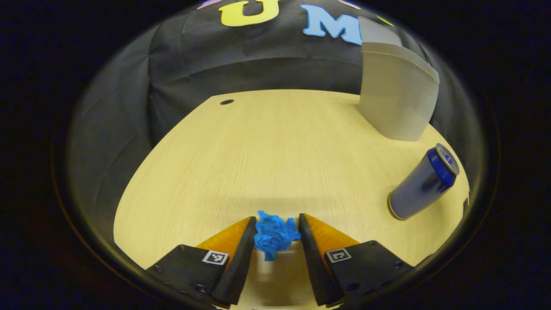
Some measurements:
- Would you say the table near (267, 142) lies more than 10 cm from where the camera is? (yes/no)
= yes
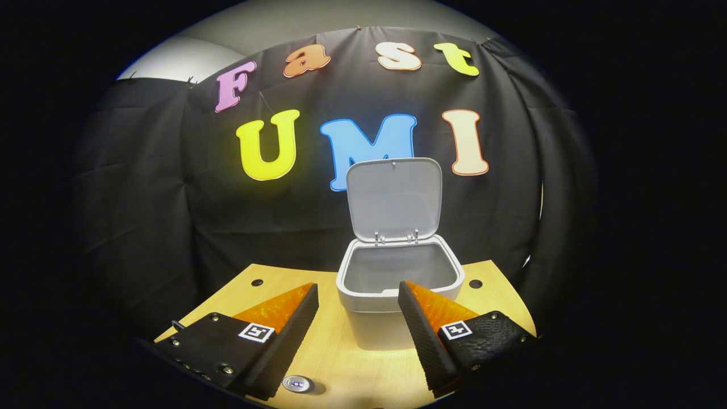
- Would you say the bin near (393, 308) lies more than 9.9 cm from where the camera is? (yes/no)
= yes
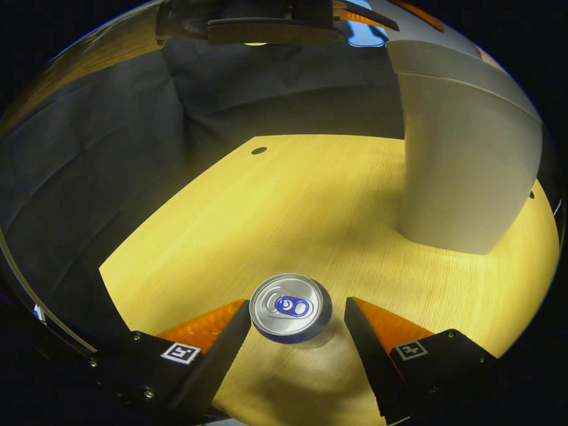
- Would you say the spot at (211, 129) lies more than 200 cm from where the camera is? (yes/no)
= no
